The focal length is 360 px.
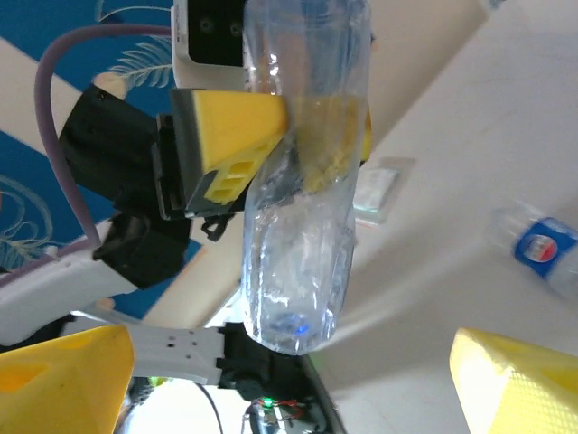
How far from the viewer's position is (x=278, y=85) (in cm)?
13.3

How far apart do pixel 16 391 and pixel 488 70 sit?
720mm

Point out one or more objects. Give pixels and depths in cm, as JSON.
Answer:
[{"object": "blue-labelled bottle", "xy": [542, 249], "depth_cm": 34.1}]

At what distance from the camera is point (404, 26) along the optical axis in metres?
0.680

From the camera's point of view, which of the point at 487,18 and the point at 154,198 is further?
the point at 487,18

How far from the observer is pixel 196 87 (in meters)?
0.207

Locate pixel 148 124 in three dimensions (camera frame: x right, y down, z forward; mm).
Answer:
(-100, -66, 254)

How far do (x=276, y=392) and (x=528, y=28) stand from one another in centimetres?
70.1

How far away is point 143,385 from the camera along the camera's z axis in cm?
86.9

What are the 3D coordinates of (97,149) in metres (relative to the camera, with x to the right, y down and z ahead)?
(-0.129, -0.046, 0.240)

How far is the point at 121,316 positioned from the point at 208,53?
69.9 cm

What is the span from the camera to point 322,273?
15.3cm

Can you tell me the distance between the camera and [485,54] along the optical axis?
0.623 m

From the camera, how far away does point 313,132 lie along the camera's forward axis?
138 millimetres

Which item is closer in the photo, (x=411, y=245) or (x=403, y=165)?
(x=411, y=245)

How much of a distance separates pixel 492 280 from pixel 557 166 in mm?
162

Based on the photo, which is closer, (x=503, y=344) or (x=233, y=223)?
(x=503, y=344)

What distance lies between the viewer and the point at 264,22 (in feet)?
0.437
